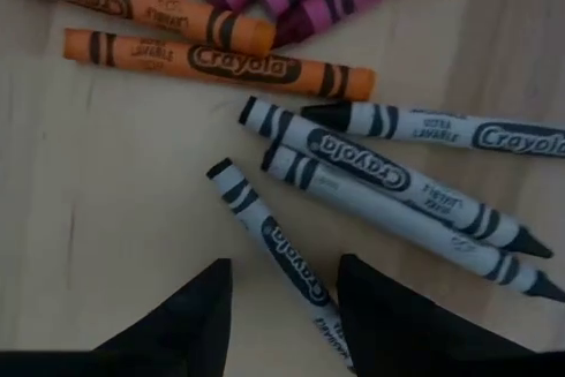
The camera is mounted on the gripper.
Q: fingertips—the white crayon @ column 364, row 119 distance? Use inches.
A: around 1.9 inches
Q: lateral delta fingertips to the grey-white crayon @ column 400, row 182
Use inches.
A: right by 1.2 inches
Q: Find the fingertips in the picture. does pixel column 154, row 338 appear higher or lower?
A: lower
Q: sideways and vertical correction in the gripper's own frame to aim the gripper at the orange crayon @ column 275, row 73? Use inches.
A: left by 0.1 inches, then up by 2.1 inches
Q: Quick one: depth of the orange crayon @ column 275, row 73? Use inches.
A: around 3.8 inches
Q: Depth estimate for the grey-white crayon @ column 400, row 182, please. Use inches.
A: around 4.0 inches
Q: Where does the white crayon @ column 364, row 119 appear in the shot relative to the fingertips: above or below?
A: above
